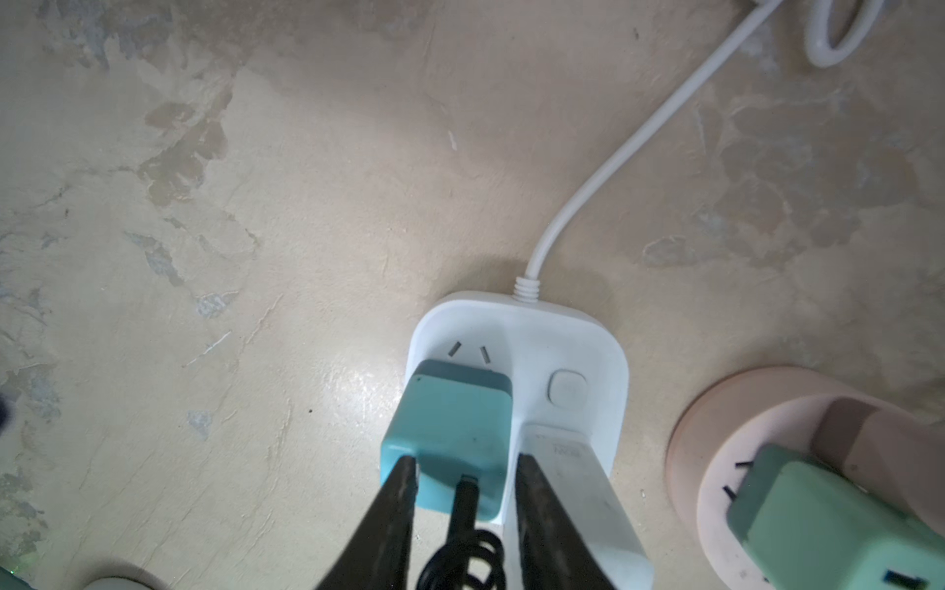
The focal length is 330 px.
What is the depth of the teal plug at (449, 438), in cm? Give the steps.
Physical span ≈ 3.9 cm
Edge pixels: (389, 426), (508, 450)
Span in the image = √((508 − 389)² + (450 − 426)²) = 121 px
Distance = focal length × physical span ÷ span in the image = 330 × 3.9 ÷ 121 = 10.6 cm
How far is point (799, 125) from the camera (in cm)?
14.7
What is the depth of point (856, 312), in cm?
15.5
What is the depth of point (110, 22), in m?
0.174
